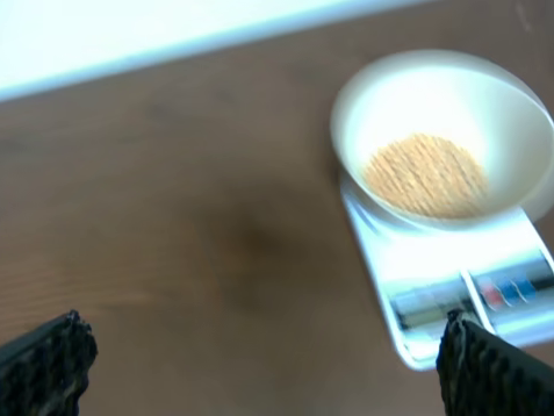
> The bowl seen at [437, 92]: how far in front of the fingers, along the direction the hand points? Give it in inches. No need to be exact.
11
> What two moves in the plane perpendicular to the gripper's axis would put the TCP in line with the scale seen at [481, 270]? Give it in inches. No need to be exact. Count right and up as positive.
[+7, -5]
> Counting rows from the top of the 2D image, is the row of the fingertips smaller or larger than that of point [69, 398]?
smaller
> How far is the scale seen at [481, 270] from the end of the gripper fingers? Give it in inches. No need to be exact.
11
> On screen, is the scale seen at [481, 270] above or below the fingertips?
above
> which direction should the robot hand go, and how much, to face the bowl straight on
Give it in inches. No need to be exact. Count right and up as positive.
[+6, +1]
